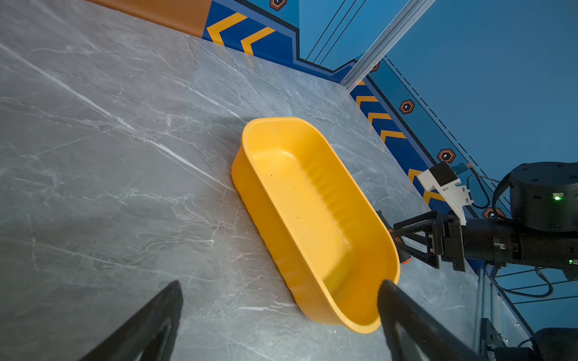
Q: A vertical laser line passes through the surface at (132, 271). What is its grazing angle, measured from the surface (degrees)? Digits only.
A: 90
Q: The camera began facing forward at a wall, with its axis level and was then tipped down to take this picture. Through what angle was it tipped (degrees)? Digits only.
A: 41
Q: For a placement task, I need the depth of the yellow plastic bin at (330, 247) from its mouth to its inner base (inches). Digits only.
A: 2.5
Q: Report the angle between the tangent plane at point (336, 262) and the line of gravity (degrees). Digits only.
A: 89
